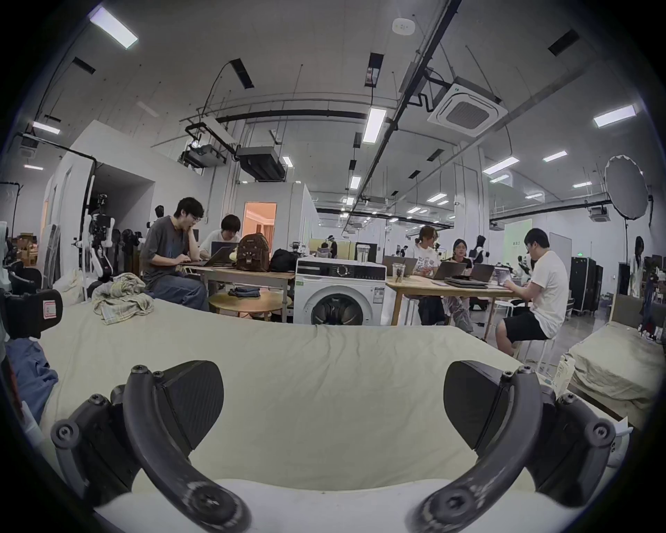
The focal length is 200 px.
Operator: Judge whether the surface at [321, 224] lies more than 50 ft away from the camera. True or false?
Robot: false
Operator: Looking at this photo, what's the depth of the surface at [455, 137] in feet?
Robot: It's roughly 15.2 ft from the lens.
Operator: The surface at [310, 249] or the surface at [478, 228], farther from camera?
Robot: It's the surface at [310, 249].
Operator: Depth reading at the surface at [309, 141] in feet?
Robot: Somewhere near 20.0 ft.
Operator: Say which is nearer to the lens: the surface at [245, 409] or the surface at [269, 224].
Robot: Pretty sure it's the surface at [245, 409].
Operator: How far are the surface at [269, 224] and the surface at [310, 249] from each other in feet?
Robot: roughly 5.9 ft
